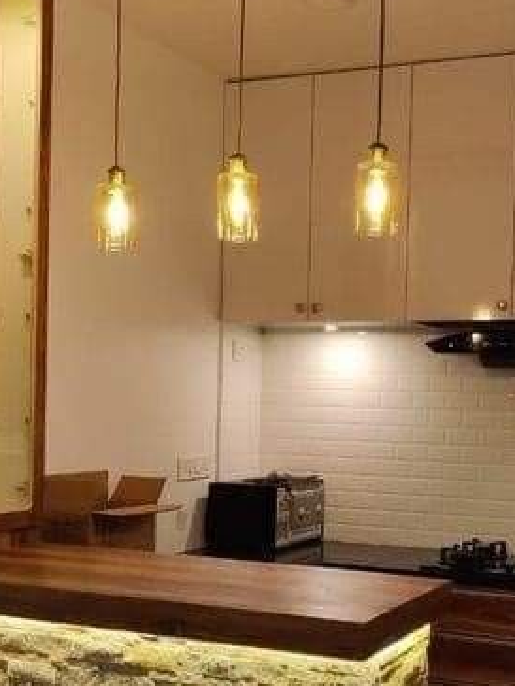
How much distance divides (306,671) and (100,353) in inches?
70.9

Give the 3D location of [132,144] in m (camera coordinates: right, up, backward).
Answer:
(-0.46, 0.74, -4.03)

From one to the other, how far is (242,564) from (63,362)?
118 centimetres

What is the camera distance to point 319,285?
432 cm

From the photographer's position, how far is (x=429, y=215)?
4088mm

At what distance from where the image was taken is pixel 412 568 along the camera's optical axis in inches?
154

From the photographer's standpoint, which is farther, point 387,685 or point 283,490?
point 283,490

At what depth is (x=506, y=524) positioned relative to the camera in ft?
13.8

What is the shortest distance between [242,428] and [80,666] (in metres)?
2.16

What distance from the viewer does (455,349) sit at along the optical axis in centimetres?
410

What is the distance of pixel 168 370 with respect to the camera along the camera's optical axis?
4214 millimetres

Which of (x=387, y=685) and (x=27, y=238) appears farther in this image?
(x=27, y=238)

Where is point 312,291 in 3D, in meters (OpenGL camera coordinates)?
(0.23, 0.21, -4.33)

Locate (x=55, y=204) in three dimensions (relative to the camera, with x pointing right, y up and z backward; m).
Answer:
(-0.68, 0.47, -3.65)

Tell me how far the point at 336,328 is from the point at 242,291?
46 cm

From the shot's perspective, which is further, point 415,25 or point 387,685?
point 415,25

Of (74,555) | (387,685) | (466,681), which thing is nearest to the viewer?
(387,685)

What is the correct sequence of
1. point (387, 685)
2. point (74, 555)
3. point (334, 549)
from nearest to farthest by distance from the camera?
point (387, 685) → point (74, 555) → point (334, 549)

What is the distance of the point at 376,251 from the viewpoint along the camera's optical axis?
4.19 metres

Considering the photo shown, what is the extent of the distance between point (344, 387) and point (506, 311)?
0.95m

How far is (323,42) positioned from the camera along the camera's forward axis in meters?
4.04

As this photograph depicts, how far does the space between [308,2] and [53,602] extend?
2.23 m

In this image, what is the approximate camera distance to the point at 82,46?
12.5 ft
